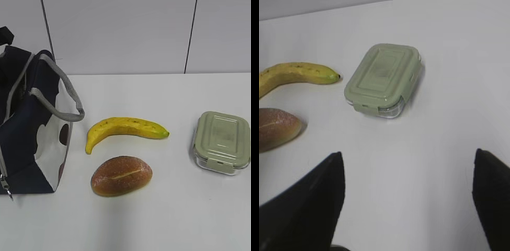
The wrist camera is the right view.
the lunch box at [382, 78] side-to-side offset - left: 37 mm
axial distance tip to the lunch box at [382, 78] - 309 mm
